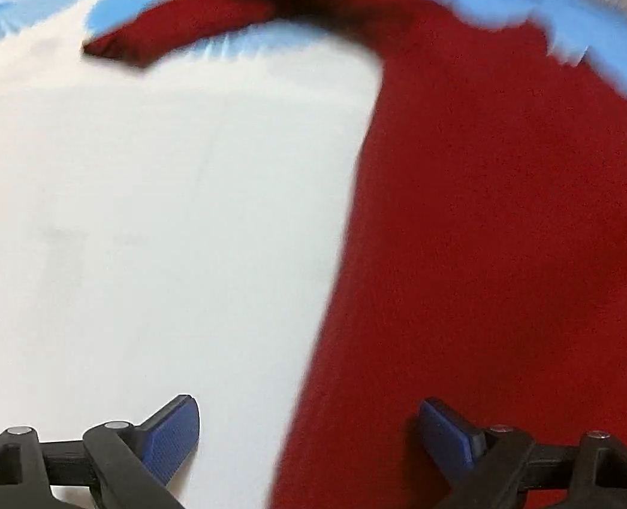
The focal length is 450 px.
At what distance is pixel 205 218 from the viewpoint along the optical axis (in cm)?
19.8

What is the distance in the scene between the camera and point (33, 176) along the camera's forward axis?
0.20 meters

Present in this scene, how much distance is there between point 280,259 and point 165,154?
90 mm

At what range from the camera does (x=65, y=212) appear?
18.9cm

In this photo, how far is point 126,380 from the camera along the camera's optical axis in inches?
5.76

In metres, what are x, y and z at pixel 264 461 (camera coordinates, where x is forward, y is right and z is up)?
(0.136, -0.016, -0.068)

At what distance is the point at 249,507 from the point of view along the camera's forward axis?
0.410ft

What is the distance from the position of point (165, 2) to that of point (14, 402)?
0.34m

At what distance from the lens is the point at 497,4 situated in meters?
0.53

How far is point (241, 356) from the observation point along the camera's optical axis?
160 millimetres

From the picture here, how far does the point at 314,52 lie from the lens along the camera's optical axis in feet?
1.03

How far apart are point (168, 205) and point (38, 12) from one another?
33.4 centimetres

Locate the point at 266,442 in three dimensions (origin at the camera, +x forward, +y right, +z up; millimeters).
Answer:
(140, -16, -63)

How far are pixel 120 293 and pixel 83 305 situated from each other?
1.7 cm

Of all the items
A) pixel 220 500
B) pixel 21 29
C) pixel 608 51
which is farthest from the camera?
pixel 608 51

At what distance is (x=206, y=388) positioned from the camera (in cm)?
15.0

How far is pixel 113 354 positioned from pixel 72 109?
6.79 inches

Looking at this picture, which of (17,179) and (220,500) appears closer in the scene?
(220,500)

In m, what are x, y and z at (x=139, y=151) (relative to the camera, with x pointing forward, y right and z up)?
(0.221, -0.092, 0.056)

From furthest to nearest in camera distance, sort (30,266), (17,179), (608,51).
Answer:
(608,51), (17,179), (30,266)

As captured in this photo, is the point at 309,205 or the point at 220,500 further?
the point at 309,205

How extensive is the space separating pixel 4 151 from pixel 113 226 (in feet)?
0.34

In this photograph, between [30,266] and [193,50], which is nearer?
[30,266]
